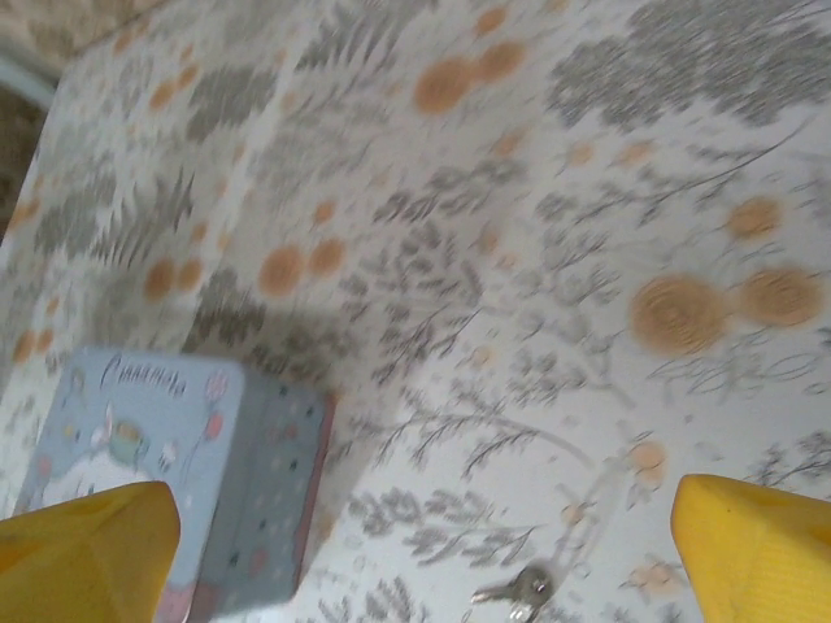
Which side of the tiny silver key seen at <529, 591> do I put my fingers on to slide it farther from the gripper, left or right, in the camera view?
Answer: Left.
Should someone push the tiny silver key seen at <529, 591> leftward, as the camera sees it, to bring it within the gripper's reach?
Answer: Yes.
